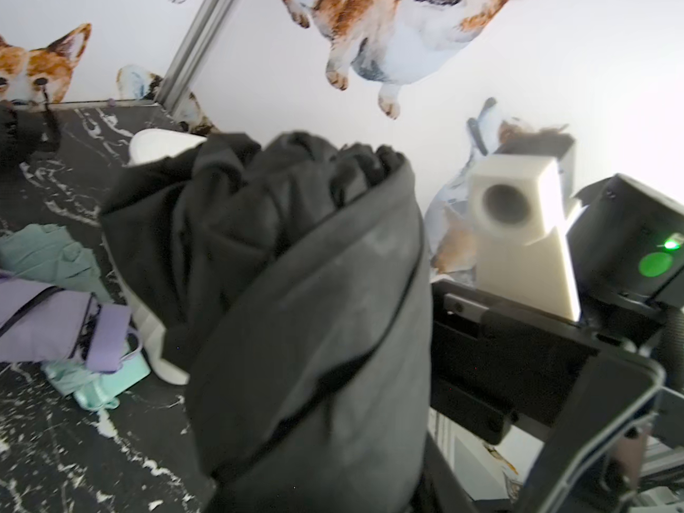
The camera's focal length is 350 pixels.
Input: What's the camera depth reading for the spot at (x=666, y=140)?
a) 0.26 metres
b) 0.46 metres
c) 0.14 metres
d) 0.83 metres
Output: b)
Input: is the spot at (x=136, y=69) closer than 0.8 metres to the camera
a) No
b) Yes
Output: b)
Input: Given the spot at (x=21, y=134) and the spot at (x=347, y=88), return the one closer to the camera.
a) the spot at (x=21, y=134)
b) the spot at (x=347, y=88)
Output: a)
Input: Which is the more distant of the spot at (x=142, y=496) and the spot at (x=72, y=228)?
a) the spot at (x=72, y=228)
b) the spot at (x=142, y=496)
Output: a)
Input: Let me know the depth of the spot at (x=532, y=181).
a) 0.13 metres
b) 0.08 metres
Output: a)
